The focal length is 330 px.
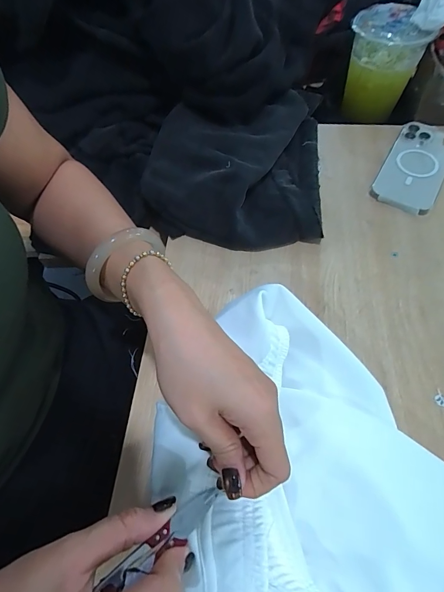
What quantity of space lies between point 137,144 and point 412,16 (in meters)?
0.431

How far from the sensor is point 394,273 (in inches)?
15.70

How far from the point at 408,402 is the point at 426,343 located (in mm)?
67

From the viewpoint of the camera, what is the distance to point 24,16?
0.361 meters

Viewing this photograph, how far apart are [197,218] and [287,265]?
0.127 meters

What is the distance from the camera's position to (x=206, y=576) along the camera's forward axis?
8.19 inches

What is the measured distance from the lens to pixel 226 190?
0.404 m

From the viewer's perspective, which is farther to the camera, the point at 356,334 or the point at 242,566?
the point at 356,334

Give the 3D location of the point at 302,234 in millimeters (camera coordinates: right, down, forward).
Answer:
(99, -78, 413)

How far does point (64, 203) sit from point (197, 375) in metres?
0.194

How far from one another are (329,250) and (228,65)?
0.895ft

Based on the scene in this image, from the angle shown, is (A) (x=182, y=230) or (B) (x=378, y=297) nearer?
(B) (x=378, y=297)

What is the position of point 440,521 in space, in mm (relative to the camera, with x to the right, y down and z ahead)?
(154, 158, 250)

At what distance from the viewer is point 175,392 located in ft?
0.679

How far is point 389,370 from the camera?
0.349 meters

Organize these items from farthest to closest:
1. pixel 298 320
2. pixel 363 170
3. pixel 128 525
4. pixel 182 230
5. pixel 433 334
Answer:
pixel 363 170, pixel 182 230, pixel 433 334, pixel 298 320, pixel 128 525

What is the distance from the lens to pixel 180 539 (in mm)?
211

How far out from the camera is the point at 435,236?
0.415m

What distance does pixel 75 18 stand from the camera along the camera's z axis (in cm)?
39.1

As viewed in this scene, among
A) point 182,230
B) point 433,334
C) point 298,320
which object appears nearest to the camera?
point 298,320

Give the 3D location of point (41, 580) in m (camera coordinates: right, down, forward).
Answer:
(-0.091, 0.142, 0.173)

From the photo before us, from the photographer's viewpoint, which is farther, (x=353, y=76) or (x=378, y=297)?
(x=353, y=76)

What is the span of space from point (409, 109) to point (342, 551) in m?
0.604
